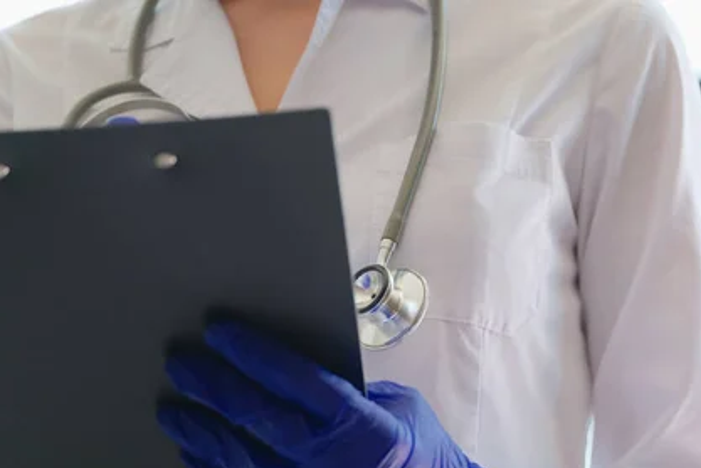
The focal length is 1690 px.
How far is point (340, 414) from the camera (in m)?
0.841
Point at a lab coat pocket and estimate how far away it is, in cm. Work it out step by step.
Position in the image: (474, 223)
Opposite edges: (456, 123), (493, 330)
Apparent size = sqrt((493 - 456)^2 + (330 - 123)^2) = 210 px
Actual size: about 13.4 cm
Distance from the camera = focal length * actual size / apparent size = 1690 * 13.4 / 210 = 107.8 cm
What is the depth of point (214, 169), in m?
0.805
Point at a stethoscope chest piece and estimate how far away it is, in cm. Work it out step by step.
Position in the image: (387, 305)
Opposite edges: (375, 349), (397, 270)
Apparent size = sqrt((397 - 375)^2 + (349 - 270)^2) = 82 px
Actual size: about 4.8 cm
Distance from the camera = focal length * actual size / apparent size = 1690 * 4.8 / 82 = 98.9 cm
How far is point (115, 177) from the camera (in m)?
0.810
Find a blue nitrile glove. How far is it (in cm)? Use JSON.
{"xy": [333, 463], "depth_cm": 85.2}
